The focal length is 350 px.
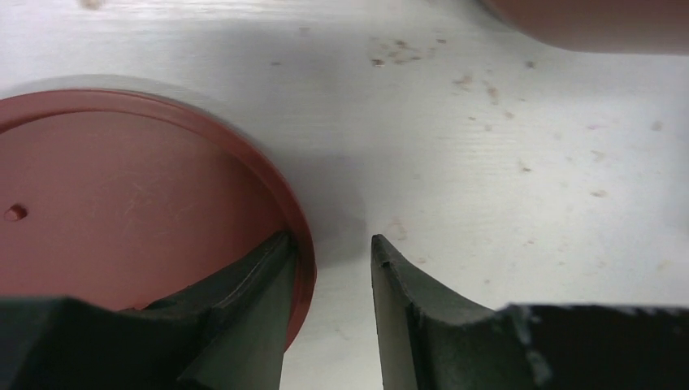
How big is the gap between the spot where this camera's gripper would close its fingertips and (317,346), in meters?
0.071

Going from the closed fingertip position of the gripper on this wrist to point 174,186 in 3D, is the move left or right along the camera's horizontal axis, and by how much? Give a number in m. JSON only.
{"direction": "left", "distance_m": 0.058}

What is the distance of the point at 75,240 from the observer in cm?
13.1

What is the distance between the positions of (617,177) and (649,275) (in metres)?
0.096

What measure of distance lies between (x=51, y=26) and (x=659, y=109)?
0.877 ft

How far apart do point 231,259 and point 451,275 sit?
116mm

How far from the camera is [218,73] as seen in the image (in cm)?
12.4

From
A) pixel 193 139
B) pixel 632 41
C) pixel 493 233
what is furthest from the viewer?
pixel 493 233

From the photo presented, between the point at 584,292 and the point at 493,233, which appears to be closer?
the point at 493,233

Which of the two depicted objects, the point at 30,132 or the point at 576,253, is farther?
the point at 576,253

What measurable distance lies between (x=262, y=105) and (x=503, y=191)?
0.124 m

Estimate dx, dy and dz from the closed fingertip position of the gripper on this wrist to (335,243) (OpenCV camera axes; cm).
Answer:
(0.2, 0.3, 1.4)

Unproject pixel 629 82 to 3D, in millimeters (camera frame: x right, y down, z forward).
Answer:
(141, -58, 171)

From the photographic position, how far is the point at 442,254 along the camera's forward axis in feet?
0.601

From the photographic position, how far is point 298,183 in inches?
5.82

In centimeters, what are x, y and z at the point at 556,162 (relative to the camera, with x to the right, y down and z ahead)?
(11.0, -1.9, 17.8)

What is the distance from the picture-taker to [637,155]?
0.191 m

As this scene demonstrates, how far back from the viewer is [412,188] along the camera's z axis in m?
0.163

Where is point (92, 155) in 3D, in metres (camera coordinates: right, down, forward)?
(-0.087, -0.015, 0.121)

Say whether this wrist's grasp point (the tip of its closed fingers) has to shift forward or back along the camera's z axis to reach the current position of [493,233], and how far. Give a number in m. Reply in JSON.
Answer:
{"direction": "forward", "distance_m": 0.037}

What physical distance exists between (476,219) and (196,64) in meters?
0.145

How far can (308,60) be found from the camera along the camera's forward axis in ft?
0.426

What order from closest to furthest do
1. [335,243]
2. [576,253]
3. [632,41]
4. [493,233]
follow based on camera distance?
[632,41] < [335,243] < [493,233] < [576,253]

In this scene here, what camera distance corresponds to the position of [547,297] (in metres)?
0.219

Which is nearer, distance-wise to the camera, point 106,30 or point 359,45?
point 106,30

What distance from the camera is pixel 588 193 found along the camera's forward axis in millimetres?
193

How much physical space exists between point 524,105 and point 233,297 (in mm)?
151
